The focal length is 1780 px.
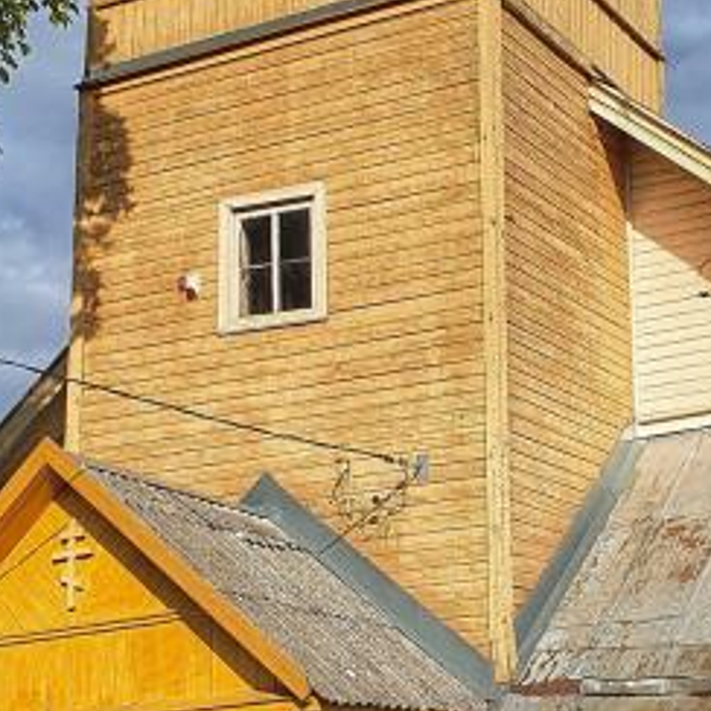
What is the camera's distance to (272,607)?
10584 millimetres

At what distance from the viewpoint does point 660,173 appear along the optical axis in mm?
14403

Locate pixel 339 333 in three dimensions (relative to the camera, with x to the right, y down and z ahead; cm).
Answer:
(-11, -16, 1304)

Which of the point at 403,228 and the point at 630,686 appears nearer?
the point at 630,686

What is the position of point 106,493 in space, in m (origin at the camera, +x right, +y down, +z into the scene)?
(-1.49, 0.83, 10.81)

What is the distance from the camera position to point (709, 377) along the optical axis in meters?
13.6

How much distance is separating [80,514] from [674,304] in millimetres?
5237

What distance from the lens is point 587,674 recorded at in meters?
11.3

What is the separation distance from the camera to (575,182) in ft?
45.5

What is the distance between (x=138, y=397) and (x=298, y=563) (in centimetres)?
257

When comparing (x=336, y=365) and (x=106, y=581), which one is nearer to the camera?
(x=106, y=581)

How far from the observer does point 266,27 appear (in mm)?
13994

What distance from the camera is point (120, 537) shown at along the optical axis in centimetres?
1103

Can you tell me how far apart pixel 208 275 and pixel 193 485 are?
1630 mm

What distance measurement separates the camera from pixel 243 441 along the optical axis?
13340 mm

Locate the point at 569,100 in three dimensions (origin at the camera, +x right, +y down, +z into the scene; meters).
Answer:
(1.70, -2.02, 14.08)

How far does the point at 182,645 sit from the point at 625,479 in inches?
166

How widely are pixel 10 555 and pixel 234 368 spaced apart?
2.64 metres

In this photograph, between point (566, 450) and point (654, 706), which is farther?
point (566, 450)

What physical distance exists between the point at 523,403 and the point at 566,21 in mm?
3701

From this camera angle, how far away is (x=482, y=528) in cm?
1191
